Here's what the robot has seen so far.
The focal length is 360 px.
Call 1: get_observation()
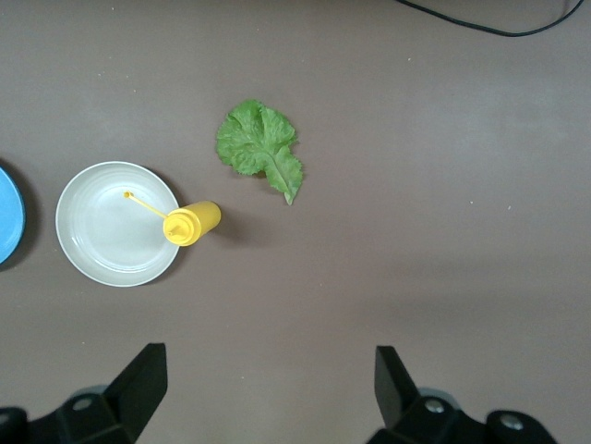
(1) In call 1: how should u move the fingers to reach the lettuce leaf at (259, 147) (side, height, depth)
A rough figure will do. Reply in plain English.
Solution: About 4 centimeters to the left, 13 centimeters up and 41 centimeters forward.
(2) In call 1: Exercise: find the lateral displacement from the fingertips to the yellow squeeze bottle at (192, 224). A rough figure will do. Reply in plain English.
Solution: Roughly 11 centimeters to the left for the yellow squeeze bottle at (192, 224).
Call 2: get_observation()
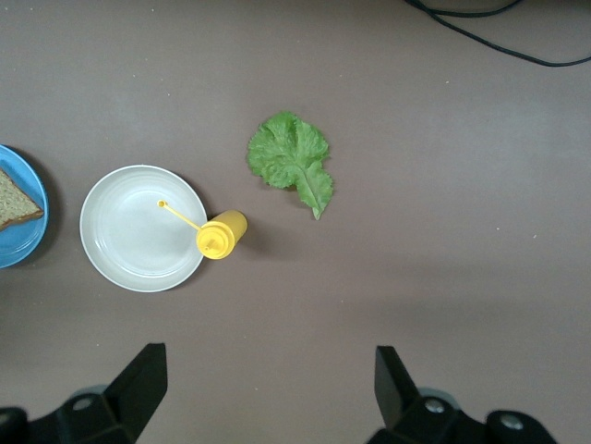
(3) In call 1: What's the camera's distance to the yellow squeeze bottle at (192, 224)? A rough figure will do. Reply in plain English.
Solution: 43 centimeters or so.
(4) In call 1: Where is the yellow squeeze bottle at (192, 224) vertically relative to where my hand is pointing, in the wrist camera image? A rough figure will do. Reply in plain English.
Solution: Moving 3 centimeters up aligns it.
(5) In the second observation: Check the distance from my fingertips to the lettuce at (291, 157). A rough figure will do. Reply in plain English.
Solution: The lettuce at (291, 157) is 42 centimeters away.
